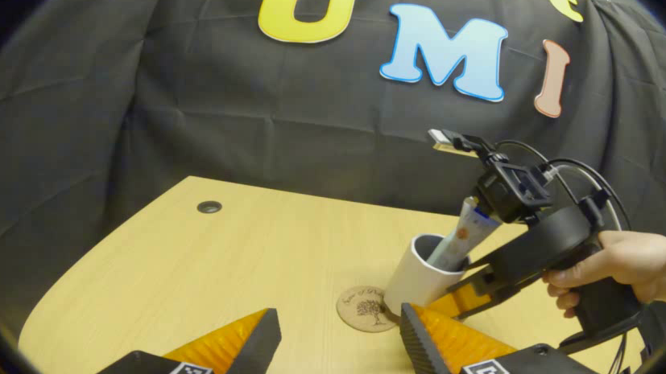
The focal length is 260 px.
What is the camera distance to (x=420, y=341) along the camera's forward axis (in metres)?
0.096

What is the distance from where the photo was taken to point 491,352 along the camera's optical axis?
0.244 ft

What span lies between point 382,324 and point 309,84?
0.721m

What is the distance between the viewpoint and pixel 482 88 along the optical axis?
677 millimetres

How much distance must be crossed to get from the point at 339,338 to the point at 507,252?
25.3 centimetres

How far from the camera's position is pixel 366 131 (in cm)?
75.7

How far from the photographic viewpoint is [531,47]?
0.576 metres

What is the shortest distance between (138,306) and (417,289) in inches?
16.14

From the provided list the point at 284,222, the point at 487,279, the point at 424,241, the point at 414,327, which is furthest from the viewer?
the point at 284,222

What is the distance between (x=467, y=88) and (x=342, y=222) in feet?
2.009

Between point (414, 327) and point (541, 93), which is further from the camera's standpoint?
point (541, 93)

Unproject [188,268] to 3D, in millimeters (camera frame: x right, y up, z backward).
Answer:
(-254, -158, -377)

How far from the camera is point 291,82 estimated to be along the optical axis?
721mm

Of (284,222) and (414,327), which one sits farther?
(284,222)

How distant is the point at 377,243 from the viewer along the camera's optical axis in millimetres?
549

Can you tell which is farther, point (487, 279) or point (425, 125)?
point (425, 125)

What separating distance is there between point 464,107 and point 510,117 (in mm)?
178

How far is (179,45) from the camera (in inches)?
26.42

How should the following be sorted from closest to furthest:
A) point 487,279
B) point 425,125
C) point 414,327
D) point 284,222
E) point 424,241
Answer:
point 414,327
point 487,279
point 424,241
point 284,222
point 425,125

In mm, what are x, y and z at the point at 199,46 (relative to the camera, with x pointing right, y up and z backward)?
(-463, 554, -675)

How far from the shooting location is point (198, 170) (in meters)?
0.825

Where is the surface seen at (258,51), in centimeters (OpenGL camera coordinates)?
(-23.9, 48.6, -68.8)

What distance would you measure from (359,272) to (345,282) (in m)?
0.043
